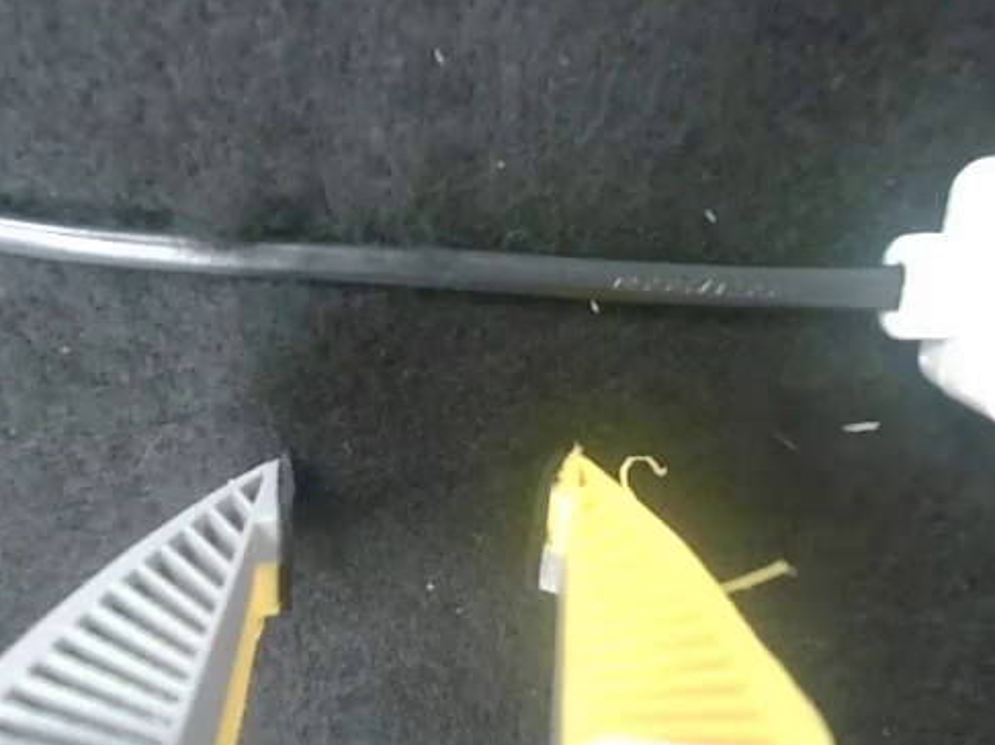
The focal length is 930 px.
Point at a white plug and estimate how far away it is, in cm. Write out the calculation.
Position in the image: (983, 281)
Edge pixels: (971, 164), (971, 406)
Size in the image = 406 - 164 = 242 px
True size ≈ 2.6 cm
Depth = focal length * true size / size in the image = 930 * 2.6 / 242 = 10.0 cm
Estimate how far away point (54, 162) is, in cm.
10.8
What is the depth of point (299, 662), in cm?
13.0
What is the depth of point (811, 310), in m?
0.115
